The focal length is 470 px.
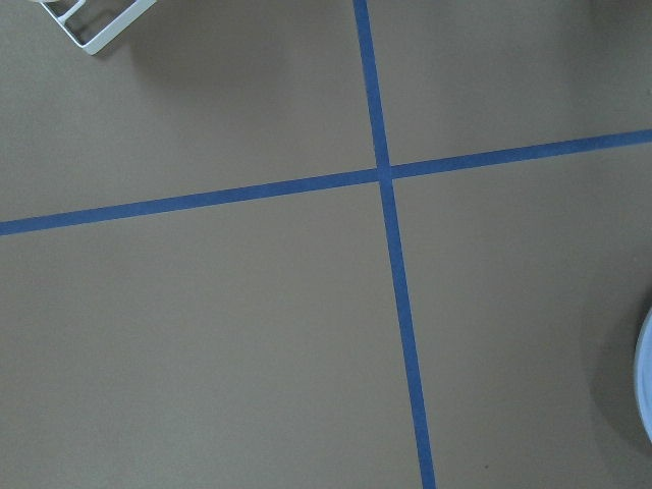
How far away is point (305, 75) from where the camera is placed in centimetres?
35.3

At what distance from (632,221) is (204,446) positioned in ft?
1.183

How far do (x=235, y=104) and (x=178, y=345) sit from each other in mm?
185

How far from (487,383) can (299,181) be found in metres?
0.206

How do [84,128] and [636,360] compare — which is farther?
[84,128]

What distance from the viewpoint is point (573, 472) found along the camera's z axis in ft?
1.158

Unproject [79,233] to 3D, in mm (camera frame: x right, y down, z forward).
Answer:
(-184, -10, 354)

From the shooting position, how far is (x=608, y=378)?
35.3 cm

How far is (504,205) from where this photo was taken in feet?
1.157

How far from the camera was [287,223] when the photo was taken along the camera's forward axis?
13.91 inches

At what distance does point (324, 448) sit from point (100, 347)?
0.183m

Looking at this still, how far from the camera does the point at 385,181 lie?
35.3 cm

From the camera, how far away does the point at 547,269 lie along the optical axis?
35.3 centimetres

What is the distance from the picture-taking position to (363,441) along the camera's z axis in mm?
353

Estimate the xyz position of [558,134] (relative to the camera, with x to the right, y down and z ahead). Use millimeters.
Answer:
(173, -84, 353)

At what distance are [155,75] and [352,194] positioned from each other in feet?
0.564

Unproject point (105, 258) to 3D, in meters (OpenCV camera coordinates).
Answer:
(-0.165, 0.008, 0.354)

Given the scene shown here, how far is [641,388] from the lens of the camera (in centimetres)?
33.5

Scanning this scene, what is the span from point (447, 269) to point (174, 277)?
204 millimetres
